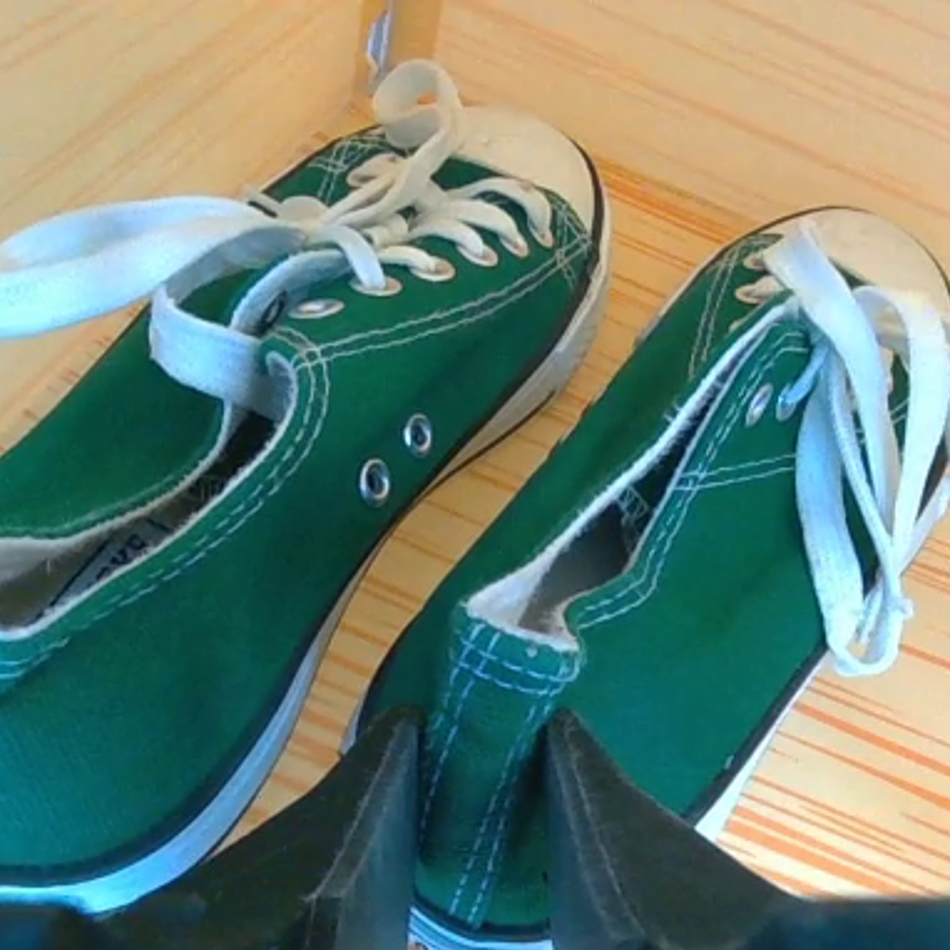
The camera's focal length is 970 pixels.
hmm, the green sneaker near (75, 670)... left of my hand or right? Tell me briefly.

I'm going with left.

